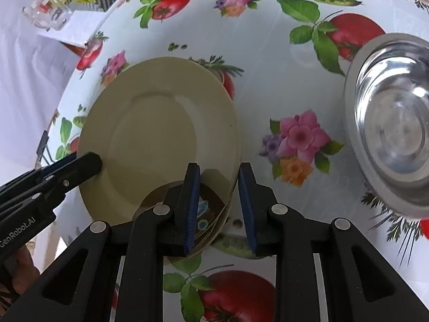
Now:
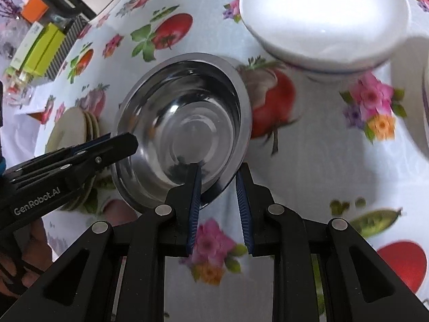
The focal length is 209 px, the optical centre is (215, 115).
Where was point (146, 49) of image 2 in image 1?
[320, 44]
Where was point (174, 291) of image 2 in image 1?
out of view
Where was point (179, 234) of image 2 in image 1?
on the gripper
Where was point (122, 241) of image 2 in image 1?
on the gripper
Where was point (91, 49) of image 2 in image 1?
out of view
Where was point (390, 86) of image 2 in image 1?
out of view
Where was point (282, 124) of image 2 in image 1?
out of view
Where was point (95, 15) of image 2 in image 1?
out of view
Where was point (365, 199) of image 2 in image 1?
out of view
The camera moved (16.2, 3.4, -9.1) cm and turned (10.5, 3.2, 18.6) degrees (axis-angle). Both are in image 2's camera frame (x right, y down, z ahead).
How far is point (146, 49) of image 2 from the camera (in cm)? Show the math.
In image 1: (320, 44)
Lens distortion: too large to triangulate
Estimated depth ≈ 27.1 cm
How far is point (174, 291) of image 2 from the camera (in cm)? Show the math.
In image 1: out of view, so can't triangulate
Estimated depth ≈ 12.9 cm
